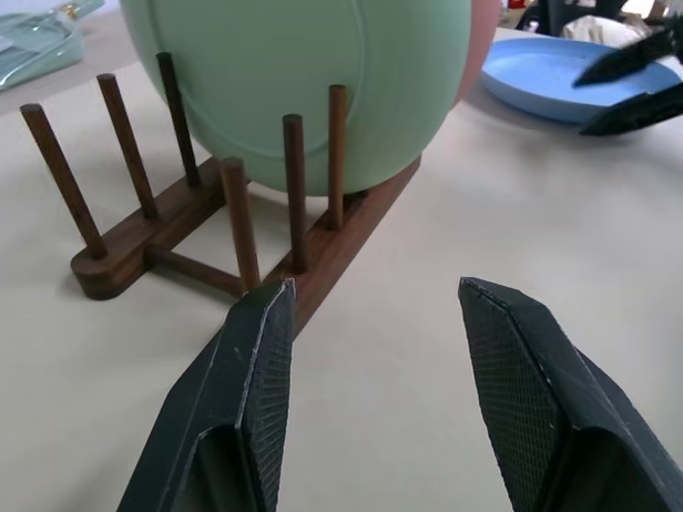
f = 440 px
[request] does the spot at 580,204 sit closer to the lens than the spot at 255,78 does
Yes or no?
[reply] No.
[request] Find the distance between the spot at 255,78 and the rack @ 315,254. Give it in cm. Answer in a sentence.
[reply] The Euclidean distance from the spot at 255,78 to the rack @ 315,254 measures 9.3 cm.
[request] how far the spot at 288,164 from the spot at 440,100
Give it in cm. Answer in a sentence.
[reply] distance from the spot at 288,164 to the spot at 440,100 is roughly 7.7 cm
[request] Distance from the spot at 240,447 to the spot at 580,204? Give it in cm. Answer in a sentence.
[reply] Measured in 3D, the distance from the spot at 580,204 to the spot at 240,447 is 30.2 cm.
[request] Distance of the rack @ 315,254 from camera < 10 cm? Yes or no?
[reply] No.
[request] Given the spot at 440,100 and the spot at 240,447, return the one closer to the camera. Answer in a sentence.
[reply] In this photo, of the spot at 440,100 and the spot at 240,447, the one closer to the camera is the spot at 240,447.
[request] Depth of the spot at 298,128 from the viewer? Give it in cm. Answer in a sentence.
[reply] The spot at 298,128 is at a depth of 17.5 cm.
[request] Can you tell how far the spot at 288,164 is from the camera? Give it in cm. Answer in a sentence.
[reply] The z-distance from the camera to the spot at 288,164 is 18.5 cm.
